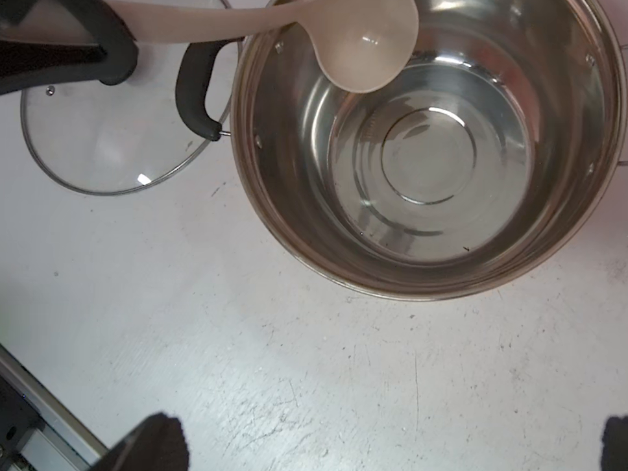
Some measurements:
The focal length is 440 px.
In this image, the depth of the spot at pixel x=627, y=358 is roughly 30.9 cm.
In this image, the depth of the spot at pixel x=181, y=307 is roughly 43.9 cm.
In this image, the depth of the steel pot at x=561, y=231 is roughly 23.9 cm.
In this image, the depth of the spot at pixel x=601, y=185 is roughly 22.9 cm.
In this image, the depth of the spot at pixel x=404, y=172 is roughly 39.6 cm.
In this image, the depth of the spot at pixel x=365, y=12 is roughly 33.7 cm.
